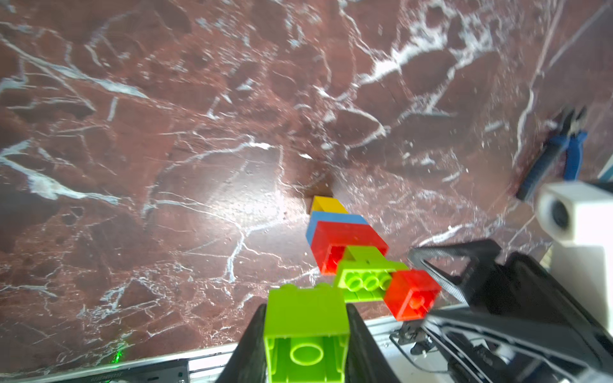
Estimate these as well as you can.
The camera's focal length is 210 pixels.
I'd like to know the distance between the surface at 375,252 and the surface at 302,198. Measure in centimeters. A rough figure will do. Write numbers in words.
twelve centimetres
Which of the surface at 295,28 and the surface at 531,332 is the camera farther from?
the surface at 295,28
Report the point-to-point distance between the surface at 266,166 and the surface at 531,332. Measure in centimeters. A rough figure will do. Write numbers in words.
twenty-four centimetres
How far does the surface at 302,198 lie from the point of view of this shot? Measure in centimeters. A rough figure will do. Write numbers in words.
twenty-eight centimetres
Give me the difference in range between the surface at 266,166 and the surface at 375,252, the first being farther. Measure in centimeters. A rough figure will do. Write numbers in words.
six centimetres
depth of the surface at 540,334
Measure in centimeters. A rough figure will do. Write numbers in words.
thirteen centimetres
